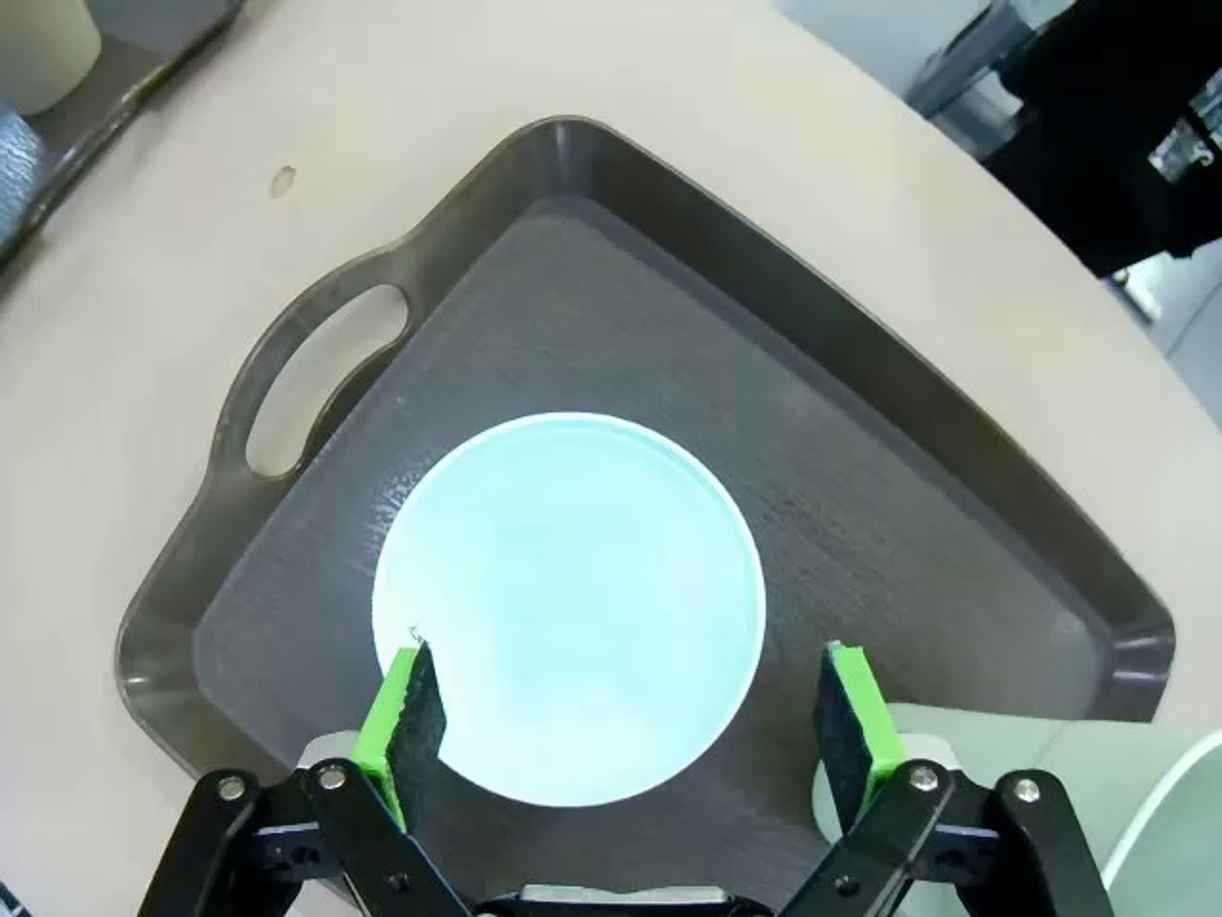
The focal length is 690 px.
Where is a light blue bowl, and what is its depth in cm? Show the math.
Pixel: (569, 608)
Edges: (464, 442), (680, 771)
Apparent size = sqrt((680 - 464)^2 + (771 - 442)^2) = 394 px
Actual size ≈ 11.3 cm
Distance from the camera = focal length * actual size / apparent size = 690 * 11.3 / 394 = 19.8 cm
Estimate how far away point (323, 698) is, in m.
0.228
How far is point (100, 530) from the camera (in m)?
0.226
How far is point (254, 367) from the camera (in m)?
0.211
